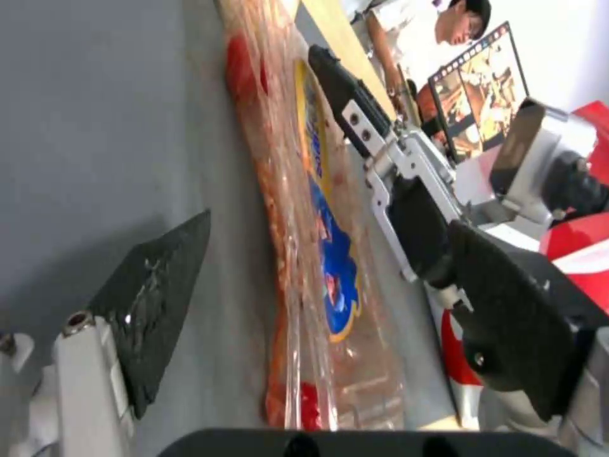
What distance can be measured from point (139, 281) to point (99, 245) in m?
0.032

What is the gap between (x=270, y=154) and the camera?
167mm

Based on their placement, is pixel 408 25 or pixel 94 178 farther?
pixel 408 25

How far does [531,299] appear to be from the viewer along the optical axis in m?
0.083

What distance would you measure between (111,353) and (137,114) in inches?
3.52

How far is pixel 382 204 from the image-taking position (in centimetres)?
18.7

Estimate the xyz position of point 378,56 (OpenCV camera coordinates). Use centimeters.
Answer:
(46.6, -80.2, 191.5)

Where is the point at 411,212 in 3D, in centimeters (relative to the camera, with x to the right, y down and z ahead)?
(6.2, -0.7, 17.8)

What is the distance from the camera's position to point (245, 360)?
144mm

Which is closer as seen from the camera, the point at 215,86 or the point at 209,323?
the point at 209,323

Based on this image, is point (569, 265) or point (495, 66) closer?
point (569, 265)

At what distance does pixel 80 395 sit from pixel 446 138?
5.433 feet

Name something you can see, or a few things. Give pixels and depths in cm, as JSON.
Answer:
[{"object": "dark mat", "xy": [83, 127], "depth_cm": 11.1}]

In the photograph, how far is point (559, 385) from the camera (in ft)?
0.250

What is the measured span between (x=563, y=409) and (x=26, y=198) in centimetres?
15.4

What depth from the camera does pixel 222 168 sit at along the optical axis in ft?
0.556

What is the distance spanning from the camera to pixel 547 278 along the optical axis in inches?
3.32

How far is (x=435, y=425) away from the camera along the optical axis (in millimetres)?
343
